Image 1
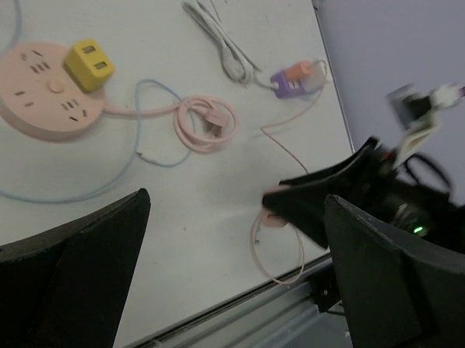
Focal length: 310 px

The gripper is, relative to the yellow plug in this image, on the right.
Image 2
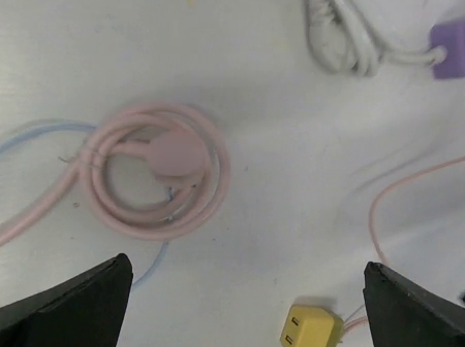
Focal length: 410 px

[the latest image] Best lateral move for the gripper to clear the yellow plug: left.
